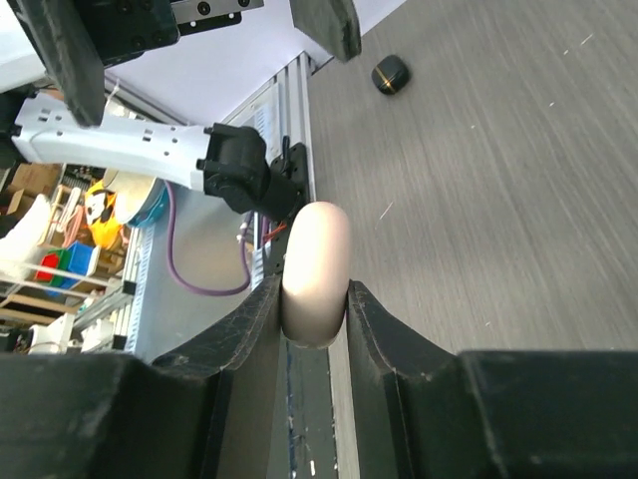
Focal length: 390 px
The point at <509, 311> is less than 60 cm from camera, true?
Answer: Yes
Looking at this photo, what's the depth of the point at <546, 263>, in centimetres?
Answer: 31.1 cm
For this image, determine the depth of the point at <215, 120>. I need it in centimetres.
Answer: 81.0 cm
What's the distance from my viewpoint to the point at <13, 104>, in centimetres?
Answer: 39.5 cm
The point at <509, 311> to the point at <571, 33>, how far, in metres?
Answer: 0.271 m
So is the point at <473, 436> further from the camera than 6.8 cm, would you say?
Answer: No
